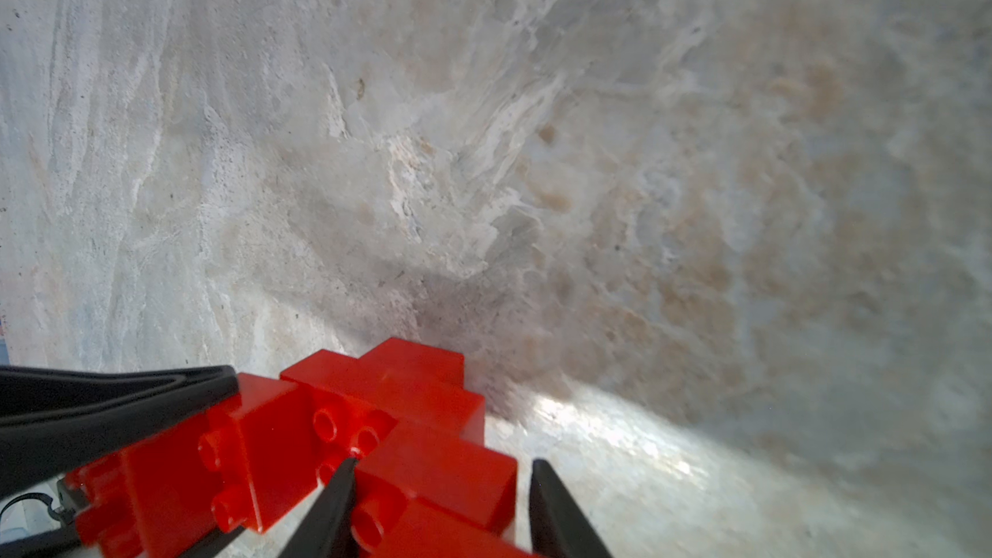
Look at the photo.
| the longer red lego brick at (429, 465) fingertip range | 1.7 centimeters |
